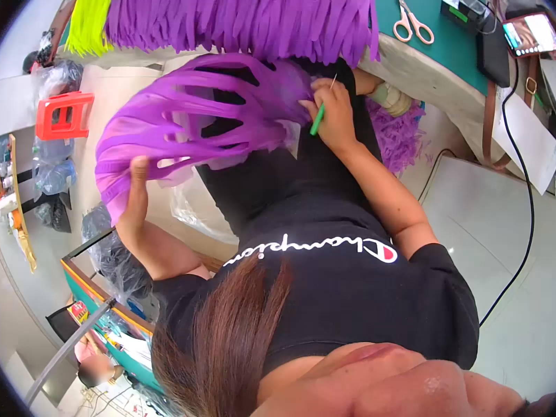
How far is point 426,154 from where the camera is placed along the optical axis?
0.877m

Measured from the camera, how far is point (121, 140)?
181 millimetres

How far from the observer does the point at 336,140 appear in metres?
0.341

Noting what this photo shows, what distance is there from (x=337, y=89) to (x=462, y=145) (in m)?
0.875

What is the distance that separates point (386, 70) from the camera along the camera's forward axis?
0.911 feet

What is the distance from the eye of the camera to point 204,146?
0.286 m

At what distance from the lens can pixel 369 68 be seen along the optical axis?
0.314 meters

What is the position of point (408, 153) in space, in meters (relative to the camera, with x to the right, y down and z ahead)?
(0.620, -0.261, 0.858)

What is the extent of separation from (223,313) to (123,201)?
163mm

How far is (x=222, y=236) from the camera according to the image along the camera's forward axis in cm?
73.0

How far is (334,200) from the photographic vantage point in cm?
39.5

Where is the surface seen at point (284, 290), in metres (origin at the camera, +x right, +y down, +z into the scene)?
(0.007, 0.086, 0.212)

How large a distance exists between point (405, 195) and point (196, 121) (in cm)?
38.5

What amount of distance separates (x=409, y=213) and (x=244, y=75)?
1.222 feet

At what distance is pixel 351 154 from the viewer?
0.344 meters

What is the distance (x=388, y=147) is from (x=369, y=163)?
0.525 metres

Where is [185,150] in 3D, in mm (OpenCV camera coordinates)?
(-126, -77, 263)
